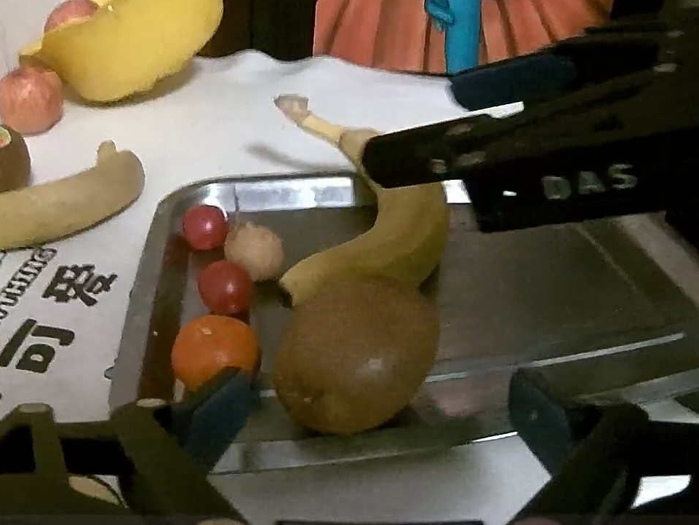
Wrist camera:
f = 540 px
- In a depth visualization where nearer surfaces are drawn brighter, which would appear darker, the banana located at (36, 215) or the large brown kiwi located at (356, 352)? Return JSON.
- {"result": "the banana"}
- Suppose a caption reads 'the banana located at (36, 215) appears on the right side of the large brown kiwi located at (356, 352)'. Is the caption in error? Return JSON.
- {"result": "yes"}
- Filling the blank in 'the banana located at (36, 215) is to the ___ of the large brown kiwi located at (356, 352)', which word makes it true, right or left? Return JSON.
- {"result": "left"}
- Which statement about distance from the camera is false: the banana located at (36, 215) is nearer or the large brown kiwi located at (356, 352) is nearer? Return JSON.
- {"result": "the banana is nearer"}
